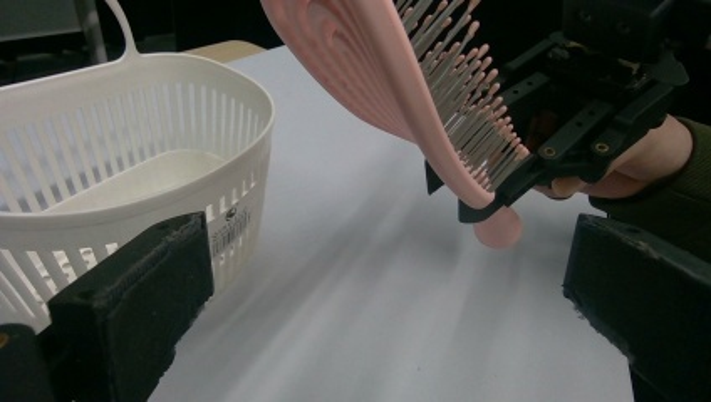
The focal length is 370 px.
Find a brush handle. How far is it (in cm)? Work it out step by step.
Pixel: (497, 230)
Edges: (481, 241), (519, 219)
Span in pixels = √((519 − 481)² + (241 − 219)²) = 44 px
Physical span ≈ 2.7 cm
Distance from the camera = focal length × physical span ÷ span in pixels = 370 × 2.7 ÷ 44 = 22.7 cm
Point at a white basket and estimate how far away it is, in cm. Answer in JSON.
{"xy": [136, 133], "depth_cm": 23.9}
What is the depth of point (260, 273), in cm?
24.2
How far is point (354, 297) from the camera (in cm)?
24.4
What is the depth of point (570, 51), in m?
0.196
